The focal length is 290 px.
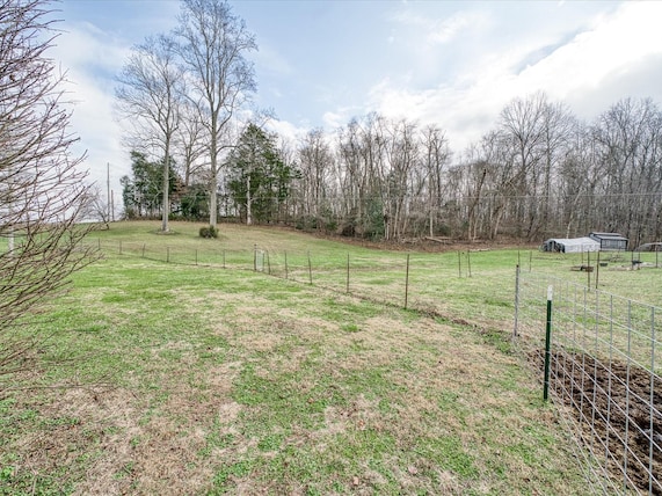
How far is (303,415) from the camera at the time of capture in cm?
267

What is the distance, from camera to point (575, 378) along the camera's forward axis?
376cm

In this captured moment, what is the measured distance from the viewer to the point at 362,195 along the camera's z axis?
1278 inches

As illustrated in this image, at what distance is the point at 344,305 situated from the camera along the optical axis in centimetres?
664

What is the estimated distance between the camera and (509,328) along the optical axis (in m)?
5.42

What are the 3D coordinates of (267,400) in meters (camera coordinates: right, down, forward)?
(-0.64, 1.50, 2.87)

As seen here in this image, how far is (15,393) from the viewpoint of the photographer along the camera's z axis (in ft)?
8.74

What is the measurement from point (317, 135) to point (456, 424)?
36.3 meters

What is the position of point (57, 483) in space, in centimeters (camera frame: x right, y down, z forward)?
(-175, 151, 179)

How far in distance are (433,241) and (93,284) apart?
2731cm

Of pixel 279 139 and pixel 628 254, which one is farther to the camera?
pixel 279 139

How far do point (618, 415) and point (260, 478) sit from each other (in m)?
3.38

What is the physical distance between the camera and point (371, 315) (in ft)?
19.3

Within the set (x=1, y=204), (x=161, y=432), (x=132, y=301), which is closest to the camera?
(x=1, y=204)

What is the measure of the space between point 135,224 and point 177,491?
3167 centimetres

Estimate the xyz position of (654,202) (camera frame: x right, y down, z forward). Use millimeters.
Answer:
(29515, -4222, 28703)

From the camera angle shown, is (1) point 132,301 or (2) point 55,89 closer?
(2) point 55,89

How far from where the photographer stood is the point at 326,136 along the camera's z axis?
35350mm

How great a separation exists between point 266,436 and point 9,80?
2972 millimetres

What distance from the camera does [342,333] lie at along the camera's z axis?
15.8 ft

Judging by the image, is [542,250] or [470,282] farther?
[542,250]

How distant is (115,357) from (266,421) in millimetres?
2375

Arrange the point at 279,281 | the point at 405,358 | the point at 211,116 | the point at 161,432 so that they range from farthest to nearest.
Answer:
the point at 211,116 > the point at 279,281 > the point at 405,358 > the point at 161,432
